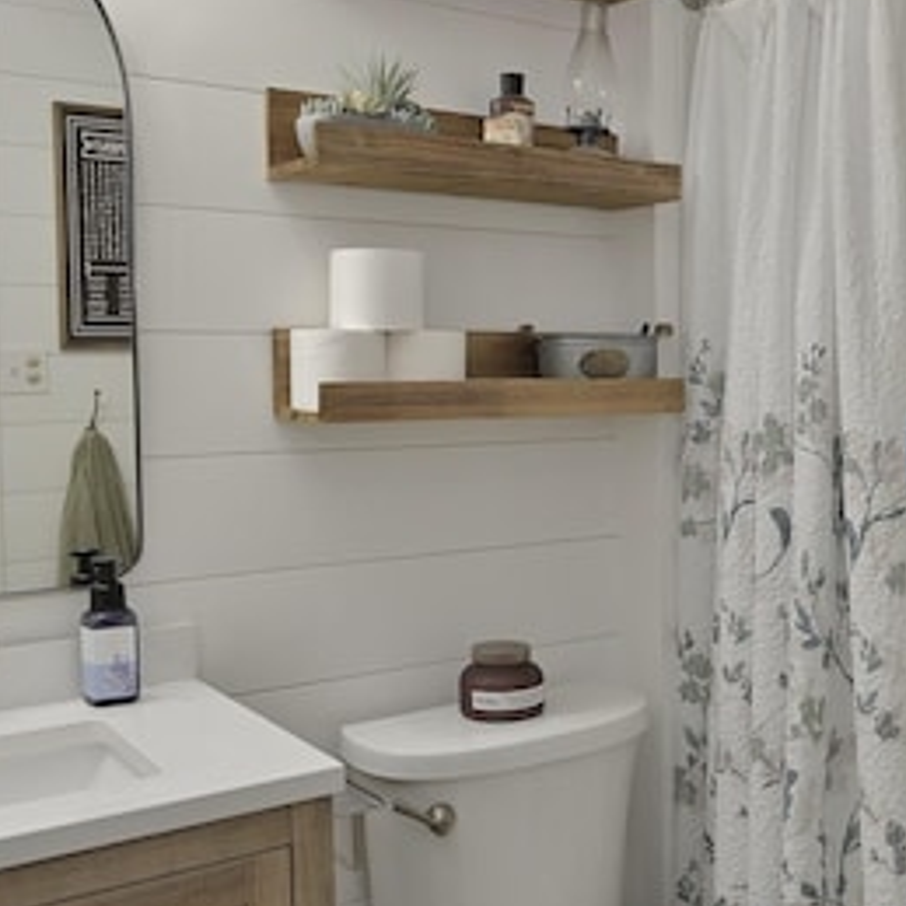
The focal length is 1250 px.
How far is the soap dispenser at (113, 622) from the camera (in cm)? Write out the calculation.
Endpoints: (110, 558), (110, 706)
Actual size ≈ 18.5 cm
Size in pixels = 706 − 558 = 148 px
Distance = focal length × actual size ÷ size in pixels = 1250 × 18.5 ÷ 148 = 156.2 cm
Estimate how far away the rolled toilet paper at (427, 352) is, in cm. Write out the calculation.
Endpoints: (387, 354), (466, 354)
Actual size ≈ 11.3 cm
Size in pixels = 466 − 387 = 79 px
Distance = focal length × actual size ÷ size in pixels = 1250 × 11.3 ÷ 79 = 178.8 cm
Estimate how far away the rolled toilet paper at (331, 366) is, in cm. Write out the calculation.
Endpoints: (288, 370), (386, 370)
Actual size ≈ 13.3 cm
Size in pixels = 386 − 288 = 98 px
Distance = focal length × actual size ÷ size in pixels = 1250 × 13.3 ÷ 98 = 169.6 cm
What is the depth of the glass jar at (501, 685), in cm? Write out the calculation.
Endpoints: (458, 681), (545, 681)
Actual size ≈ 12.6 cm
Size in pixels = 545 − 458 = 87 px
Distance = focal length × actual size ÷ size in pixels = 1250 × 12.6 ÷ 87 = 181.0 cm
